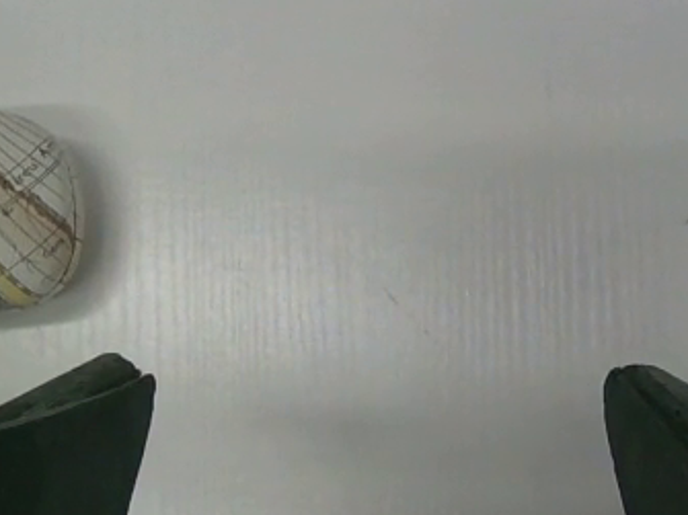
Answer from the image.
If I'm looking through this camera, how far away is point (x=399, y=19)? In mm, please. Reply in plain English. -> The scene depth at point (x=399, y=19) is 265mm.
If I'm looking through this camera, how far away is point (x=444, y=466)? In mm, please. Reply in plain English. -> The scene depth at point (x=444, y=466) is 249mm.
If I'm looking through this camera, how far away is point (x=17, y=360)? In mm, please. Reply in plain English. -> The scene depth at point (x=17, y=360) is 261mm.
If I'm looking through this camera, how far away is point (x=606, y=462)? In mm, please. Reply in plain English. -> The scene depth at point (x=606, y=462) is 245mm.
If I'm looking through this camera, how far away is point (x=465, y=327)? In mm, please. Reply in plain English. -> The scene depth at point (x=465, y=327) is 252mm.
